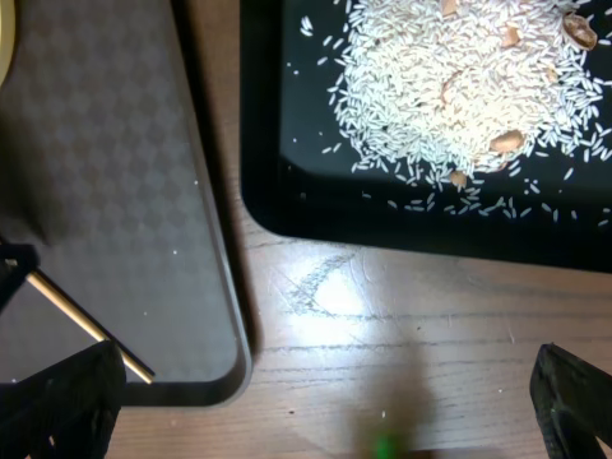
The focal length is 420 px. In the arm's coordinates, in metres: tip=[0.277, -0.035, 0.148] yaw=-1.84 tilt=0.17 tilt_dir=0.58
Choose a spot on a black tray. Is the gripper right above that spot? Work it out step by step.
Black tray: at (302, 189)
Spot straight below the gripper: (359, 203)
Offset right in the picture ≈ -0.034 m
Offset up in the picture ≈ 0.008 m
Picture right, in the arm's axes = (cos(yaw), sin(yaw)) = (cos(-1.84), sin(-1.84)) = (-0.266, -0.964)
Picture up, in the arm's axes = (-sin(yaw), cos(yaw)) = (0.964, -0.266)
Move = offset right × picture right + offset up × picture up = -0.034 × (-0.266, -0.964) + 0.008 × (0.964, -0.266) = (0.017, 0.031) m
New position = tip + move = (0.277, -0.035) + (0.017, 0.031) = (0.294, -0.004) m
Distance to move = √(0.017² + 0.031²) = 0.035 m
Lined up (within 0.02 m)? 0.035 ≥ 0.02, so no
